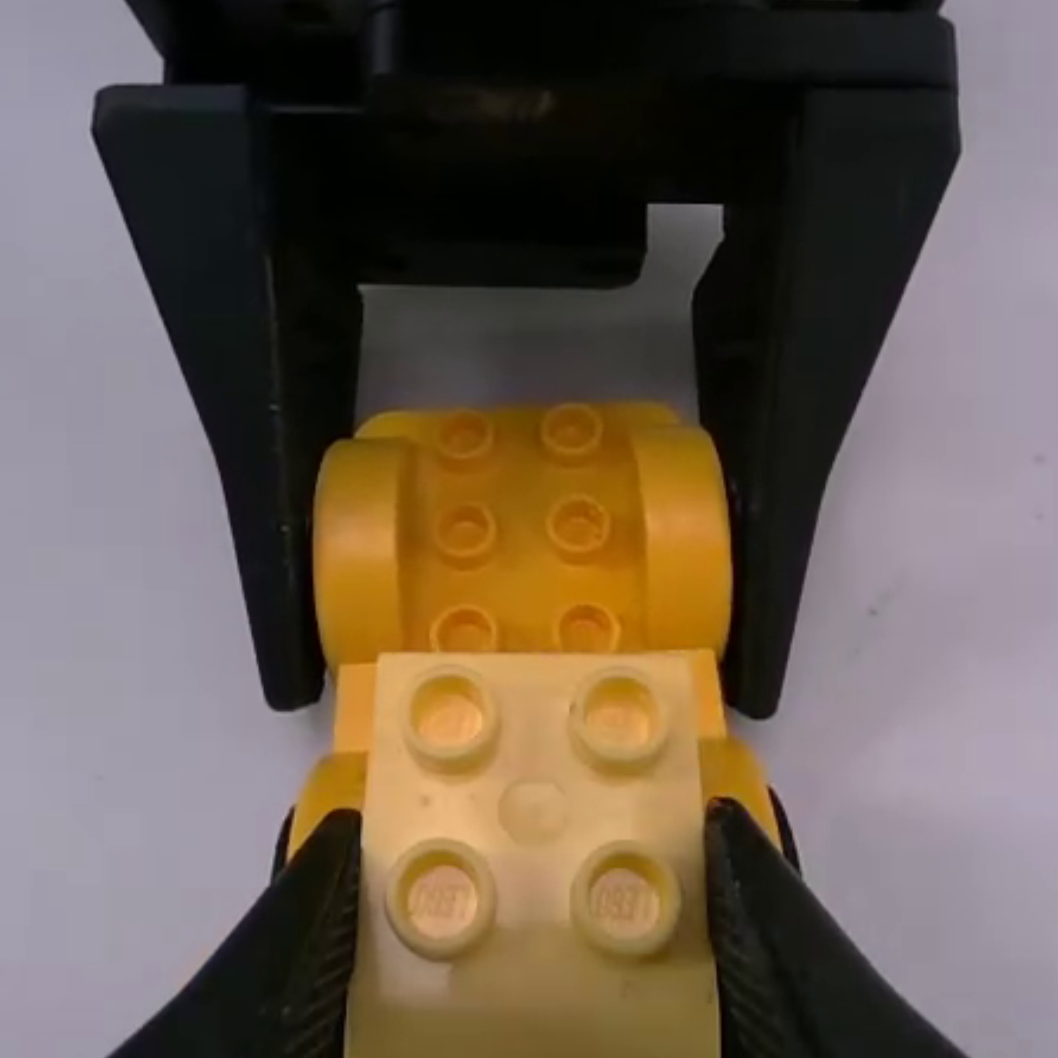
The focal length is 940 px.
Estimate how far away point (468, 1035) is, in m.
0.079
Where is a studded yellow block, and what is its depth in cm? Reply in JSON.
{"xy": [561, 530], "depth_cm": 11.9}
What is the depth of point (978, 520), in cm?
15.7
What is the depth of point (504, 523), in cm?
12.0
